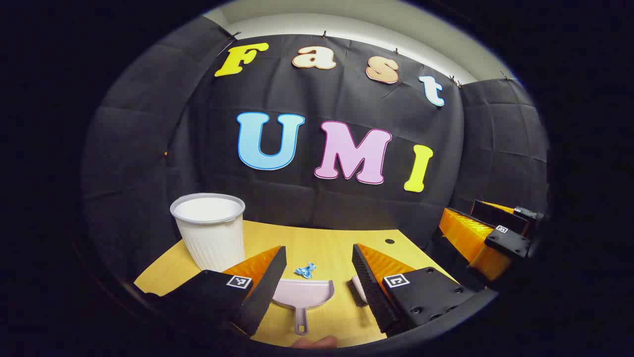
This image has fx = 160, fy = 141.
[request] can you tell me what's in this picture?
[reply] it's a fisheye view of a wooden table with a white bin, a pale dustpan and a crumpled blue scrap between two orange and black gripper fingers, with colourful letters spelling "fast umi" on a black curtain behind.
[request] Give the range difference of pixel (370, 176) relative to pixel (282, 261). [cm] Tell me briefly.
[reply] Around 53.9 centimeters, I think.
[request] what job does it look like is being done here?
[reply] it looks like a crumpled blue scrap is being swept up with a dustpan, probably to go in the bin.
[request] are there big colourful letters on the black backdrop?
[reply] yes, there are big colourful letters on it.
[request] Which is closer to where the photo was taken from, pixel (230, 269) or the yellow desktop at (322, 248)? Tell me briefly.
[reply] Closer: pixel (230, 269)
